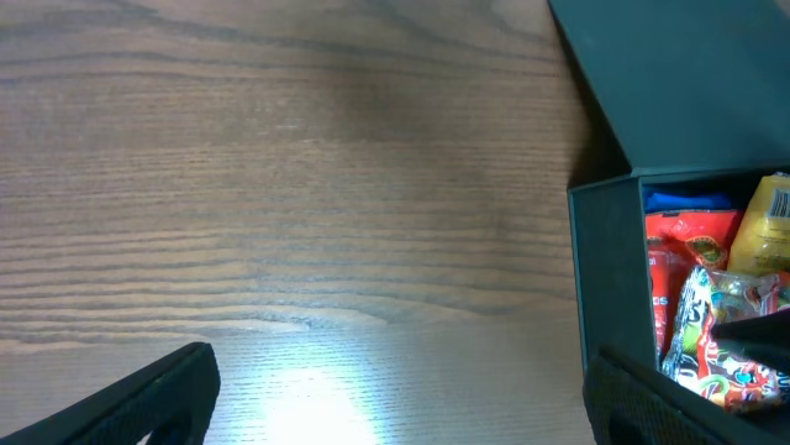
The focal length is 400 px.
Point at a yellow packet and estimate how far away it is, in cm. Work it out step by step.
Pixel: (760, 246)
Opposite edges: (758, 186), (758, 275)
Size in pixels = 275 - 186 = 89 px
True size ≈ 6.2 cm
Distance = focal length · true size / size in pixels = 400 · 6.2 / 89 = 27.9 cm
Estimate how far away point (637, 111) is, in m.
0.273
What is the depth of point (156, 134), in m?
0.299
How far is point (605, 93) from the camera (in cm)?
28.2
